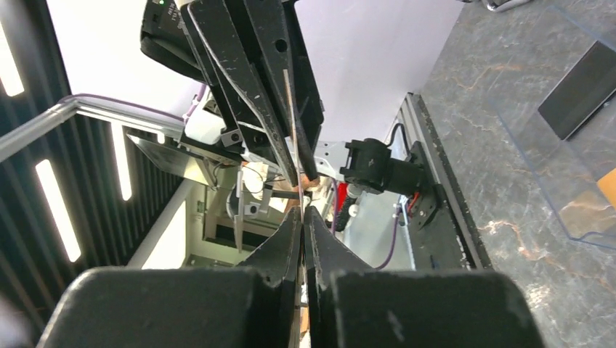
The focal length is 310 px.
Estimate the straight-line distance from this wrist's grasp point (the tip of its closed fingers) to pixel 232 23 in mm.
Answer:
119

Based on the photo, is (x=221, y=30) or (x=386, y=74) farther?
(x=386, y=74)

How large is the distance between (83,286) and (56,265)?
4087 millimetres

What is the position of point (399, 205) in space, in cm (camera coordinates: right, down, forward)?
(19.3, 6.3, 65.4)

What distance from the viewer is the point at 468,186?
0.439 m

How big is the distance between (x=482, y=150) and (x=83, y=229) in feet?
13.093

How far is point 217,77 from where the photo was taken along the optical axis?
21.0 centimetres

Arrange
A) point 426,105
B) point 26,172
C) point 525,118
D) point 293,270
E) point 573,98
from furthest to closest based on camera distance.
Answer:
point 26,172 → point 426,105 → point 525,118 → point 573,98 → point 293,270

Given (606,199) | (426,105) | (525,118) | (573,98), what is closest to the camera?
(606,199)

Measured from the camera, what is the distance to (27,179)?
2.614 metres

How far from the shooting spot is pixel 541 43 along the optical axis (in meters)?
0.362

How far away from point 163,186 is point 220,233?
97.1 cm

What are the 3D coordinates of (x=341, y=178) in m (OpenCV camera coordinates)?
(0.062, 0.006, 0.557)

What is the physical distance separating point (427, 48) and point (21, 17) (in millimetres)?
3085

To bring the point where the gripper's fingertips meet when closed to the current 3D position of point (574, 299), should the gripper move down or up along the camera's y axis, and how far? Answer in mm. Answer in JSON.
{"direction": "down", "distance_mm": 83}

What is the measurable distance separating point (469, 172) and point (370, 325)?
47.1 cm

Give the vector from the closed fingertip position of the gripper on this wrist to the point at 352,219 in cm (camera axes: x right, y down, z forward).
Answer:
(15.6, 13.1, 90.3)

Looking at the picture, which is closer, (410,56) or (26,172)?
(410,56)

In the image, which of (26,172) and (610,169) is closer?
(610,169)

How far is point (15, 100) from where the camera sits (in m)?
2.446

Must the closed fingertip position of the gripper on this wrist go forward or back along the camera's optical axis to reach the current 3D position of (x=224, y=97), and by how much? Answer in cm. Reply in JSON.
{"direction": "forward", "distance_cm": 7.5}

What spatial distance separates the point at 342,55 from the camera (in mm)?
748

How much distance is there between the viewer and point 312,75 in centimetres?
22.2

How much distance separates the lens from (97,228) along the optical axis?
3.562 meters

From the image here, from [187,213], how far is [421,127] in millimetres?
4042

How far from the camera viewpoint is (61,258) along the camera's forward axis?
318.1cm

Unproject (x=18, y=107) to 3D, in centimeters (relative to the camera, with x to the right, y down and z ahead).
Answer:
(-229.4, -54.0, 247.8)
